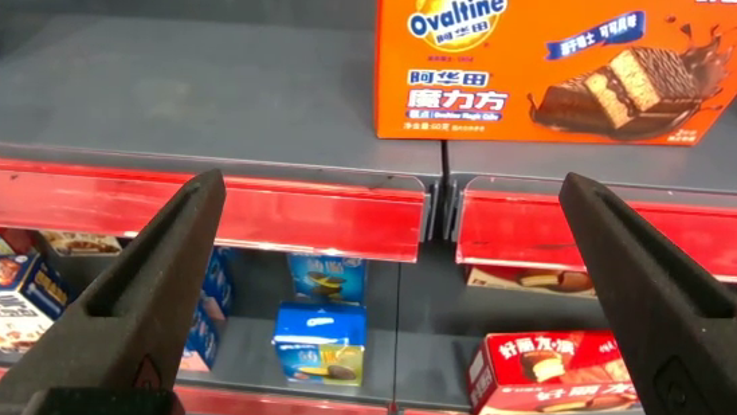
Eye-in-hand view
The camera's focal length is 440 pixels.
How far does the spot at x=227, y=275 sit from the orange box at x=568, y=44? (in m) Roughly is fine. 0.52 metres.
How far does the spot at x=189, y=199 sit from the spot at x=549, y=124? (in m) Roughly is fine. 0.19 metres.
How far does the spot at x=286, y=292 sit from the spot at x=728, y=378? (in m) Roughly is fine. 0.58 metres.
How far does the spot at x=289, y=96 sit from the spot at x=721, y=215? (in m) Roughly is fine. 0.24 metres.
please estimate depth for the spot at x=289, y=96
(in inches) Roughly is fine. 10 inches.
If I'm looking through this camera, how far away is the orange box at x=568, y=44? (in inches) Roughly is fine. 8 inches.
